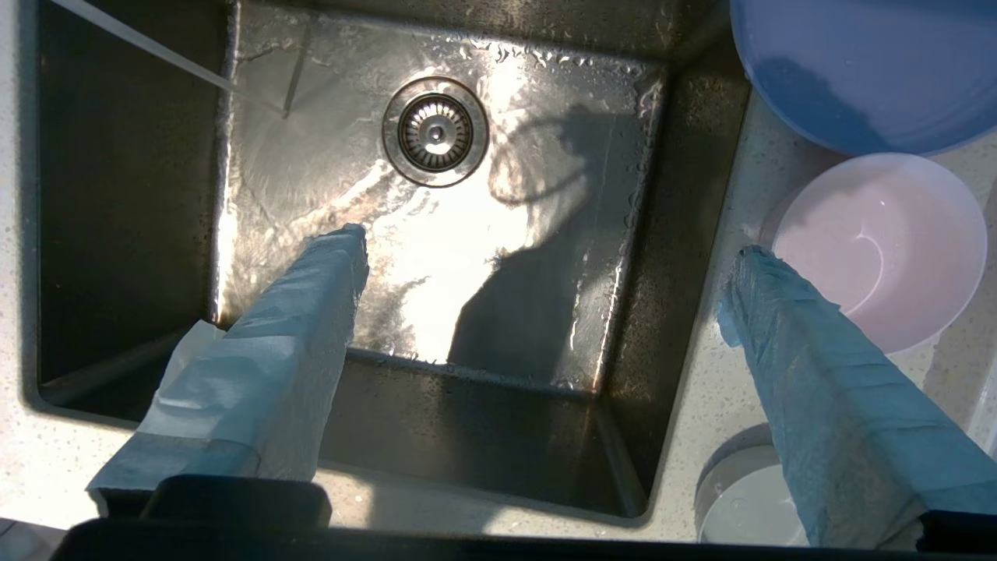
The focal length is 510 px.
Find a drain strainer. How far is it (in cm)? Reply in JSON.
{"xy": [434, 115], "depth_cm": 55.6}
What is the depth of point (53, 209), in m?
0.399
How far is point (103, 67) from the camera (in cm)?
41.7
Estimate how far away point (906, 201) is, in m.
0.308
